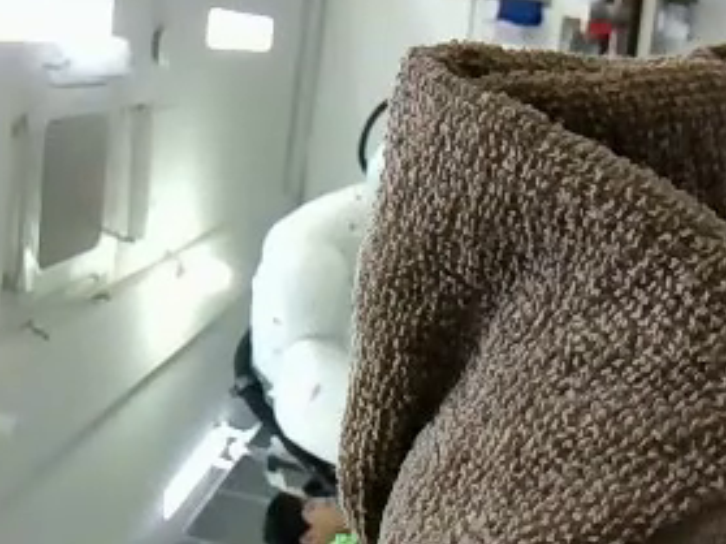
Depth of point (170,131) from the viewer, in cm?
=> 392.0 centimetres.
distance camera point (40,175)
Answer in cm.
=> 284.3 centimetres.
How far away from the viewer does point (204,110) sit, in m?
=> 4.246 metres.
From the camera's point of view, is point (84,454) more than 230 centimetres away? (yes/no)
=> Yes.
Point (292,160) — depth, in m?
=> 5.762 metres.
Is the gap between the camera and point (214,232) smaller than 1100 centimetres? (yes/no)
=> Yes.
